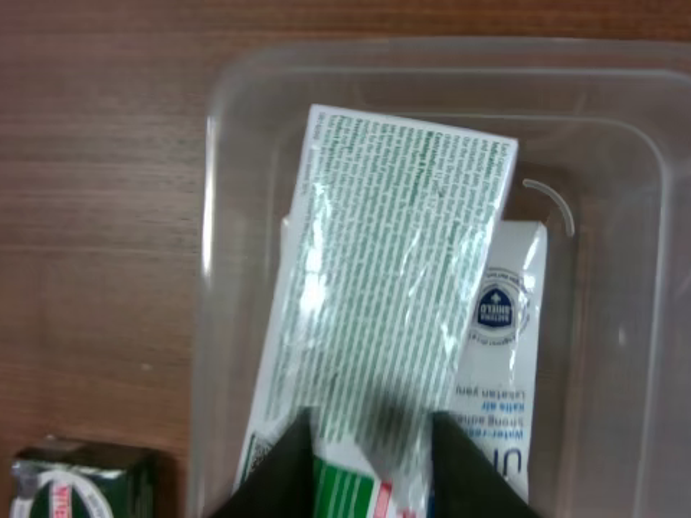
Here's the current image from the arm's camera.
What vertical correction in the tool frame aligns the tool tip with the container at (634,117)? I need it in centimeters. 4.3 cm up
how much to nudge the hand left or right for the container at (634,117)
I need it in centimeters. 10.7 cm to the right
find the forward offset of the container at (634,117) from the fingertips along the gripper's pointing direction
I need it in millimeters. around 137 mm
